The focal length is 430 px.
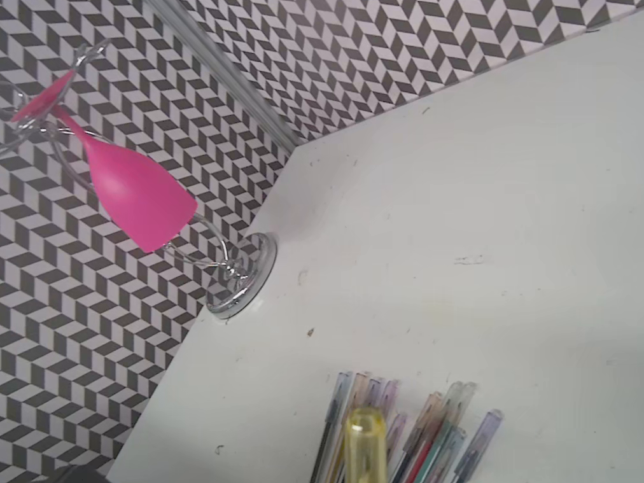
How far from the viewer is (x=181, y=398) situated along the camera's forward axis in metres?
0.579

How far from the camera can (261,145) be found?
0.850 metres

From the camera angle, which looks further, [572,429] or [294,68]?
[294,68]

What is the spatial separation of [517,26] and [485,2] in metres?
0.046

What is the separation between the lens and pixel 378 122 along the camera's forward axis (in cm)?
66.6

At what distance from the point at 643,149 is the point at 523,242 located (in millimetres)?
112

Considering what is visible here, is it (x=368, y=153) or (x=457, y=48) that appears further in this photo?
(x=368, y=153)

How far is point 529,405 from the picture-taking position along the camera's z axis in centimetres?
27.1

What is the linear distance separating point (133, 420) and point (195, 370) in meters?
0.182

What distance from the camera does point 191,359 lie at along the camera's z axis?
62.0 cm

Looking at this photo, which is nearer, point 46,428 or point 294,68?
point 46,428

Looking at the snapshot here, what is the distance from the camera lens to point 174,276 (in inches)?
28.91

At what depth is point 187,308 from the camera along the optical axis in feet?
2.446

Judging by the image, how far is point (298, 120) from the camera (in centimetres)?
82.5

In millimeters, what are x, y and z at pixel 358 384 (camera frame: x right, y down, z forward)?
(35, 123, 379)

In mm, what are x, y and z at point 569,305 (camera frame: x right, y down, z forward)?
(178, 43, 296)

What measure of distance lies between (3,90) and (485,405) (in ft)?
2.287
